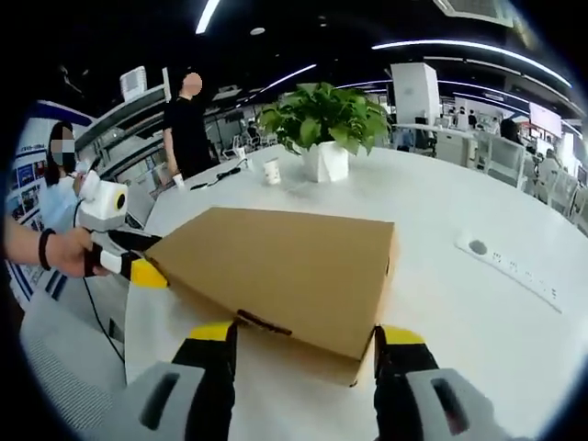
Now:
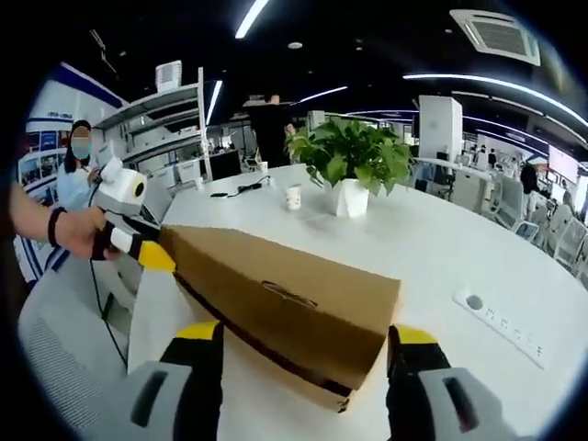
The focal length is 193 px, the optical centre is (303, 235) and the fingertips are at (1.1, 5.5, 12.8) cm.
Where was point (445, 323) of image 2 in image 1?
[449, 270]
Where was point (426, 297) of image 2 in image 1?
[425, 245]
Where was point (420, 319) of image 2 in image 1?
[422, 268]
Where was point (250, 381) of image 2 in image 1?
[262, 369]
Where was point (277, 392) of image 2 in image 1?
[288, 376]
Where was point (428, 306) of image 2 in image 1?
[428, 254]
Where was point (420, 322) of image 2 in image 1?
[422, 272]
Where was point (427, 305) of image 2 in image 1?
[427, 253]
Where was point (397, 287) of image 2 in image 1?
[390, 230]
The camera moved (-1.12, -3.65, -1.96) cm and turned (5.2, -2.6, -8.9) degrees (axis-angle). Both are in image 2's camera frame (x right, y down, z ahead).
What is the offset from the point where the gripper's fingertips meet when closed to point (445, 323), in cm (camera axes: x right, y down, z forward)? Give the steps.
Match in image 1: (449, 270)
Lens distortion: too large to triangulate
Depth by eye ≈ 22.7 cm
Right of the camera ≈ 22.9 cm
Down from the camera ≈ 14.2 cm
Offset = (right, down, depth) - fingertips = (22.9, 14.2, 22.7) - (1.1, 5.5, 12.8) = (21.8, 8.7, 9.9) cm
Would the fingertips close on that exact spot? no
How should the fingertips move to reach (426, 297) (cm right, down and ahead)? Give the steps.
Match in image 1: (425, 245)
Lens distortion: too large to triangulate
Depth by eye ≈ 28.4 cm
Right of the camera ≈ 22.0 cm
Down from the camera ≈ 11.0 cm
Offset = (right, down, depth) - fingertips = (22.0, 11.0, 28.4) - (1.1, 5.5, 12.8) = (20.9, 5.5, 15.6) cm
Would the fingertips close on that exact spot? no
